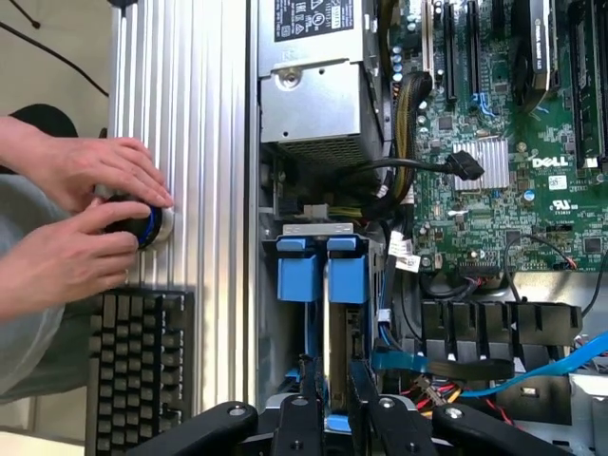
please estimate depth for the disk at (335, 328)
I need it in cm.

22.8 cm

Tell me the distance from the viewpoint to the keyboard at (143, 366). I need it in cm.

40.3 cm

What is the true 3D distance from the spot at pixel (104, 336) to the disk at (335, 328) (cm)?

31.8 cm

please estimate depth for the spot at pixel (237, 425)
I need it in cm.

9.8 cm

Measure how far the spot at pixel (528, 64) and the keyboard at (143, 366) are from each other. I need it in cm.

45.2 cm

